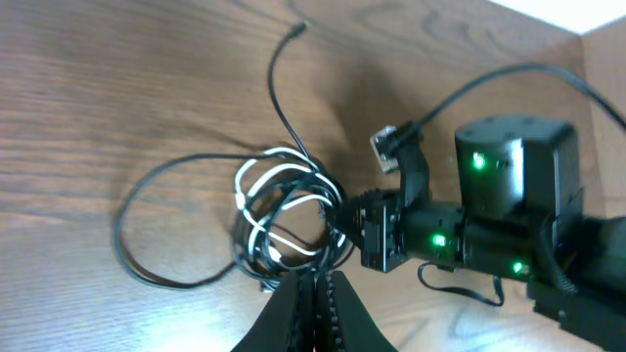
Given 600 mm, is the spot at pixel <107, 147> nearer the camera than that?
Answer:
yes
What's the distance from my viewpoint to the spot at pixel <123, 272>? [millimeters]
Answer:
approx. 279 mm
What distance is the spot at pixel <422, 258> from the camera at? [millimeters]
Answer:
approx. 269 mm
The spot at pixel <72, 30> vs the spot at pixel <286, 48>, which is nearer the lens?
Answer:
the spot at pixel <72, 30>
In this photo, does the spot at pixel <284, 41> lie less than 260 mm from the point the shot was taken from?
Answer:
no
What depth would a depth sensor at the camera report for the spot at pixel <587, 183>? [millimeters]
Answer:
approx. 723 mm
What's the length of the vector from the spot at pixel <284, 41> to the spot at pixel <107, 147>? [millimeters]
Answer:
approx. 223 mm
